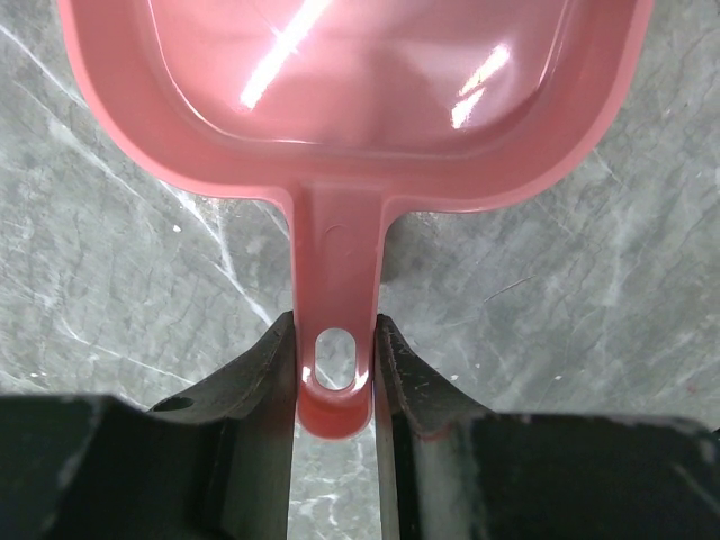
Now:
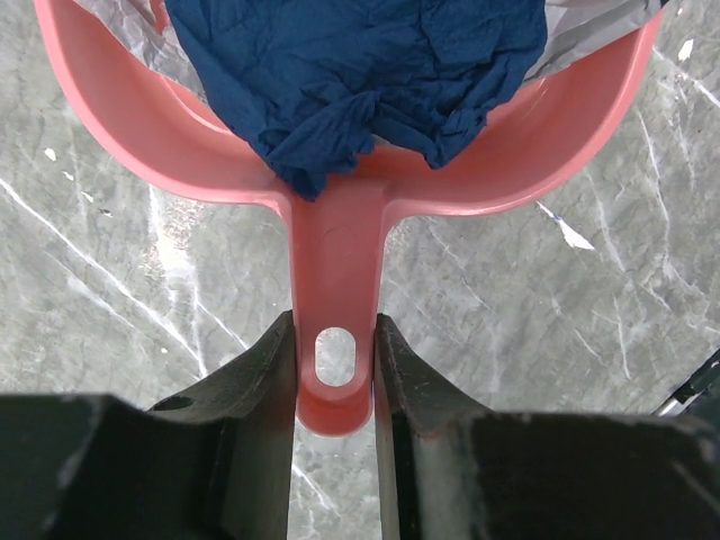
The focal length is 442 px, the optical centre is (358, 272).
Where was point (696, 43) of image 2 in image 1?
out of view
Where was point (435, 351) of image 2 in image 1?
[536, 243]
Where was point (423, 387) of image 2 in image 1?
on the gripper
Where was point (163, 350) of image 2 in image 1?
[176, 228]
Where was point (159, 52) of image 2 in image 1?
out of view
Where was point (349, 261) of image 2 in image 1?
moved
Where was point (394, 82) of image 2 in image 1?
out of view
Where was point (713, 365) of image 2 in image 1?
out of view
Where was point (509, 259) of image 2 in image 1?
[660, 103]
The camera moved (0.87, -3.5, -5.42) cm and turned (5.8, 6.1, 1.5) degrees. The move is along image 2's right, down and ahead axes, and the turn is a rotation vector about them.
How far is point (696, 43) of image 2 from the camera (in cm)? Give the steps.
Match in image 1: out of view, so can't triangulate
Estimated depth ≈ 18.2 cm
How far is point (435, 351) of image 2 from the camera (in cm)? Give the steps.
Match in image 1: (536, 243)
Lens distortion: small
Corrected for the turn = (536, 243) rotated by (-5.8, -6.1, -1.5) degrees = (483, 284)
Parallax in y = 284 - 351 = -67 px
Pixels from centre = 284 - 272 = 12 px
Depth = (focal length × move down - pixels from centre × move ahead) / parallax = (442 × (-3.5) - 12 × (-5.42)) / (-67) = (-1547 - (-65.04)) / (-67) = -1481.96 / (-67) = 22.1 cm
